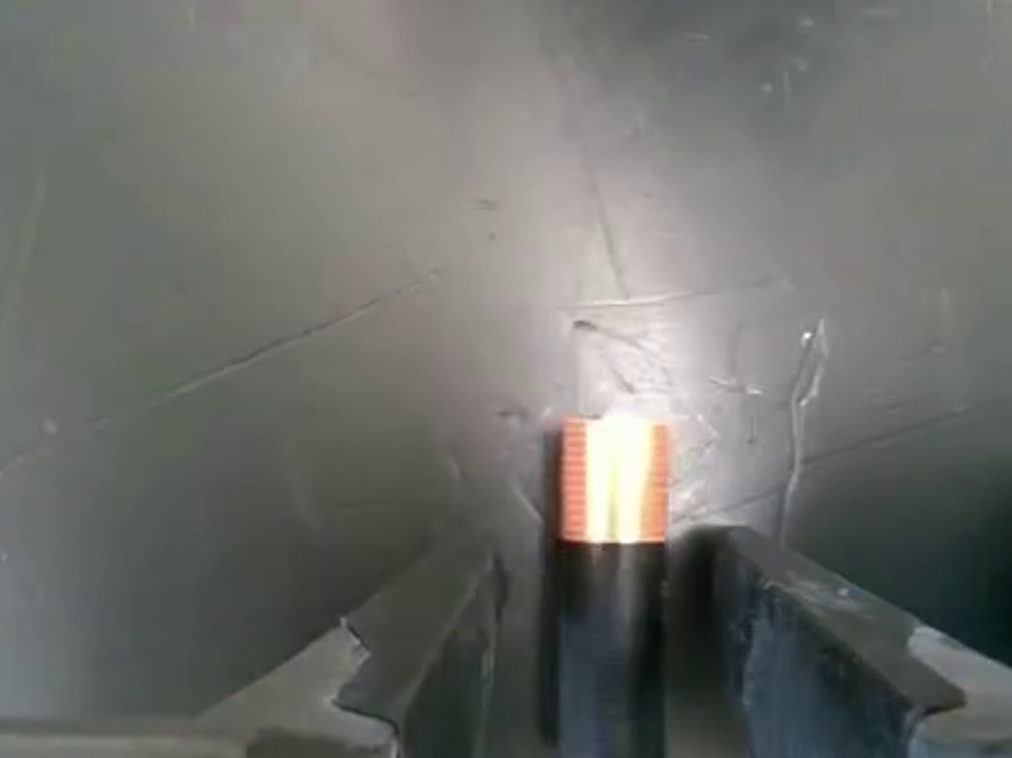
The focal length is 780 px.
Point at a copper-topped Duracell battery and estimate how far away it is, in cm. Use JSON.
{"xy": [614, 447], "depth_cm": 9.5}
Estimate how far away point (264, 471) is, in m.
0.098
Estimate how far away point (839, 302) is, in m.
0.106
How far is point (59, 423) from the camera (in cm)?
9.5
